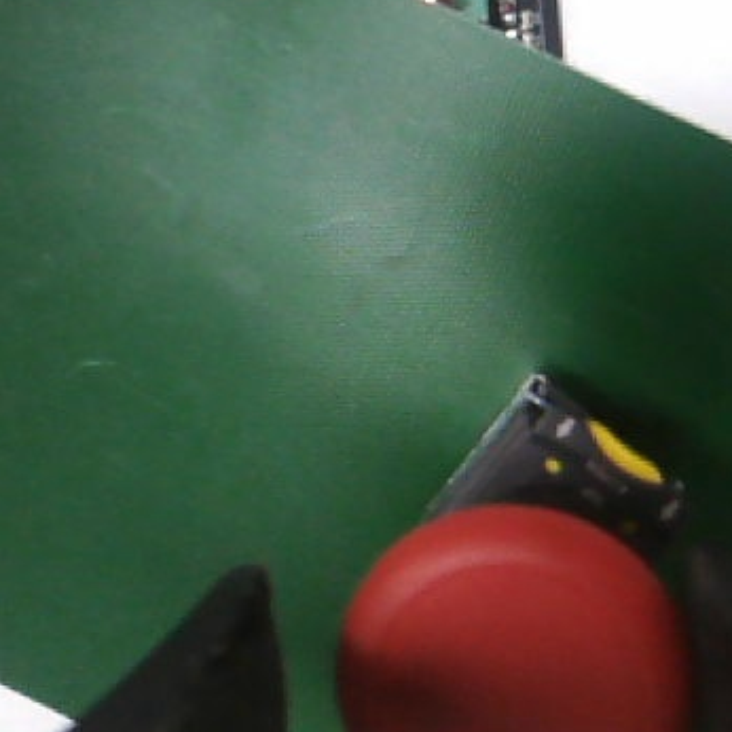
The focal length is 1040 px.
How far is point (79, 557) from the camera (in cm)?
19.4
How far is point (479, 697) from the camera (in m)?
0.110
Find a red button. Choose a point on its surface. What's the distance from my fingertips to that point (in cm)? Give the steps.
Where the fingertips would meet: pixel (492, 639), depth: about 11.7 cm
Red button: pixel (517, 686), depth: about 10.9 cm
Ahead = object depth - fingertip depth = 10.9 - 11.7 = -0.8 cm
Right of the fingertips: about 0.2 cm
Down from the fingertips: about 0.3 cm
Distance = sqrt(ahead^2 + right^2 + down^2) = sqrt((-0.8)^2 + 0.2^2 + 0.3^2) = 0.9 cm
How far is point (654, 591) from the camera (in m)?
0.112
